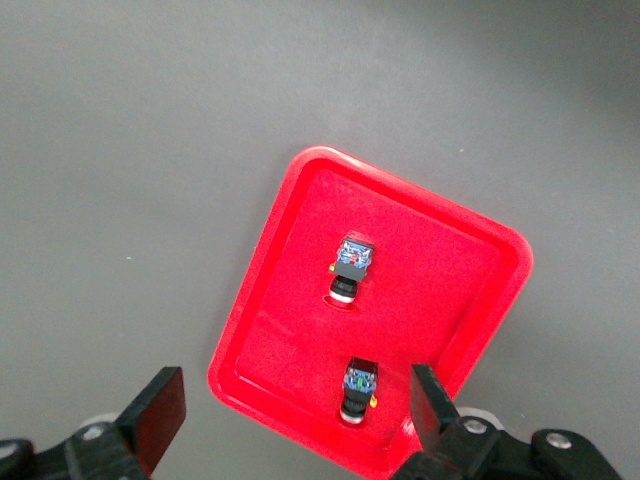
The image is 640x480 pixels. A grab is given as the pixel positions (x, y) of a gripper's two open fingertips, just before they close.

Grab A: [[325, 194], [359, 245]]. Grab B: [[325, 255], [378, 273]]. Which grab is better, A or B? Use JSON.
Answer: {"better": "B", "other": "finger_hits_object"}

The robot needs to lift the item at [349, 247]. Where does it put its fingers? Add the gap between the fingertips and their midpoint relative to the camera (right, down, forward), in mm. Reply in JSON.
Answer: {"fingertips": [[330, 249], [378, 265]], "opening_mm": 56, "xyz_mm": [35, 14, 430]}

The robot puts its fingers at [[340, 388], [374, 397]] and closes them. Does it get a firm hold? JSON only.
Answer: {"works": true}

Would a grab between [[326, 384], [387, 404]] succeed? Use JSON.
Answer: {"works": true}

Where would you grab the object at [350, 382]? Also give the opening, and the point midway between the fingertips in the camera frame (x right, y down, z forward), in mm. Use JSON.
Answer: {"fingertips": [[336, 383], [381, 391]], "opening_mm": 54, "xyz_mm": [43, 170, 459]}

